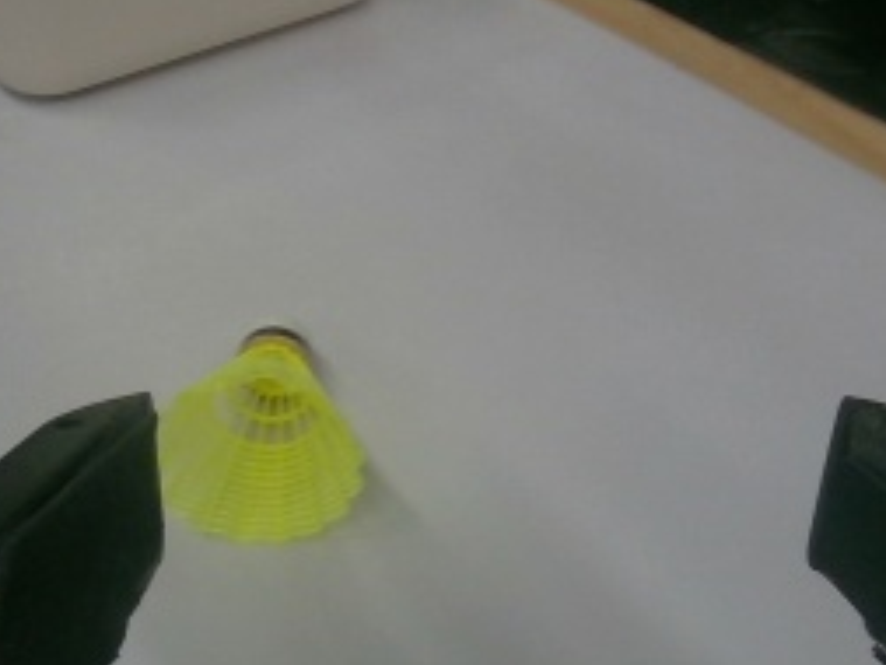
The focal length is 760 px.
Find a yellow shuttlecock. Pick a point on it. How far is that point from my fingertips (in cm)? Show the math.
Where the fingertips would meet: pixel (468, 435), depth ≈ 11.2 cm
Yellow shuttlecock: pixel (264, 453), depth ≈ 25.7 cm
Ahead = object depth - fingertip depth = 25.7 - 11.2 = 14.5 cm
Right of the fingertips ≈ -5.7 cm
Down from the fingertips ≈ 1.4 cm
Total distance = √(ahead² + right² + down²) = √(14.5² + (-5.7)² + 1.4²) = 15.6 cm
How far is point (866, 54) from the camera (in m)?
1.632
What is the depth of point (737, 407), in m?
0.300
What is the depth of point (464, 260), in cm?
33.9
